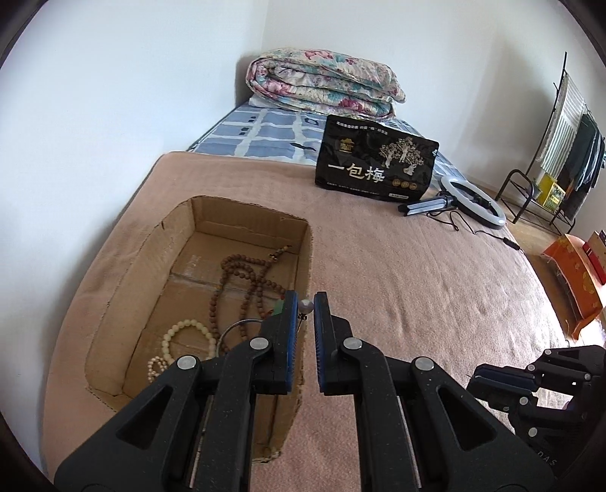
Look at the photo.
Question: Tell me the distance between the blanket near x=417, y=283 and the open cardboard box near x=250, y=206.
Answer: 26.2 cm.

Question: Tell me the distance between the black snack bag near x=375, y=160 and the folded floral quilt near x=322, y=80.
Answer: 71.9 cm.

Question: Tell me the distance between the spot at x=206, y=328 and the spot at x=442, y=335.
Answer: 29.5 cm.

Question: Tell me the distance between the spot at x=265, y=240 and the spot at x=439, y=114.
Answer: 173.3 cm.

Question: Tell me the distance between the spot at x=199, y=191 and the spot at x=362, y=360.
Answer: 40.4 cm.

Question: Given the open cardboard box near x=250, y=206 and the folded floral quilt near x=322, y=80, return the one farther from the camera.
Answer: The folded floral quilt.

